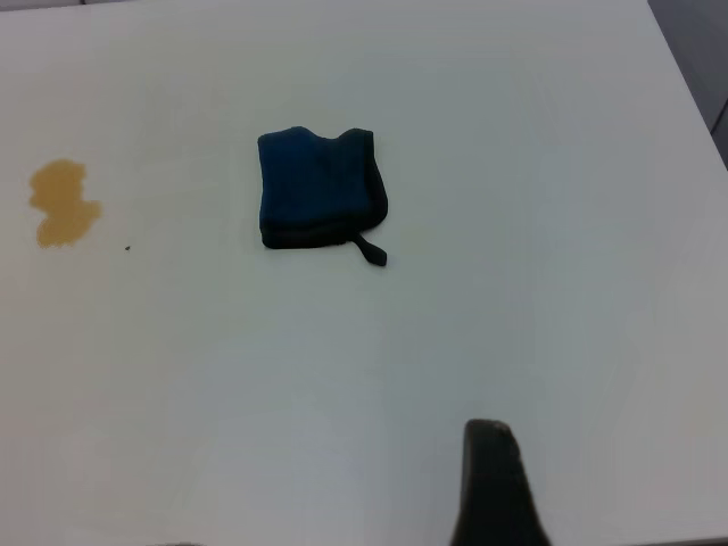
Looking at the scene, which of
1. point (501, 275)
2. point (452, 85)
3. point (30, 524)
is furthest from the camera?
point (452, 85)

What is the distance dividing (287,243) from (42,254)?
20.6 cm

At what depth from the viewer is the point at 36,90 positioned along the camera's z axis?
2.297 ft

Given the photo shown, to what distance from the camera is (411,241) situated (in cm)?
58.2

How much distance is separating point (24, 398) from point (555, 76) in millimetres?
553

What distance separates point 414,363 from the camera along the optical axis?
0.52 metres

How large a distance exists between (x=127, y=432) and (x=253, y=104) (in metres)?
0.34

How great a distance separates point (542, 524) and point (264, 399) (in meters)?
0.21

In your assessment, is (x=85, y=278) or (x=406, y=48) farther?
(x=406, y=48)

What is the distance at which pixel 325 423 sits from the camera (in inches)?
19.56

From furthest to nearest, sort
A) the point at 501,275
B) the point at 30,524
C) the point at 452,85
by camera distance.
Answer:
the point at 452,85 > the point at 501,275 > the point at 30,524

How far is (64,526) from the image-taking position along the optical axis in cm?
46.5

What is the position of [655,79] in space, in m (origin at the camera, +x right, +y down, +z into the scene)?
(0.289, -0.194, 0.679)

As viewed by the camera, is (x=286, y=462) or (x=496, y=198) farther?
(x=496, y=198)

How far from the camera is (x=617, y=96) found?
668 millimetres

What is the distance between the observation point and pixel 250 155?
64.2 cm

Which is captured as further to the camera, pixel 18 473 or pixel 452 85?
pixel 452 85

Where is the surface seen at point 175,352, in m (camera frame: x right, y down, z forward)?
(-0.140, 0.056, 0.533)

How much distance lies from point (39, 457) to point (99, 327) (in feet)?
0.35

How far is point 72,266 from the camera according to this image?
1.903 feet

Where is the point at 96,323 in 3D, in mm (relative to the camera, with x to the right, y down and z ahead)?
(-206, 35, 549)

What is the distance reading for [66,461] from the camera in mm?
489

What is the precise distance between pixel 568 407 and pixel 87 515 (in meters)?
0.34
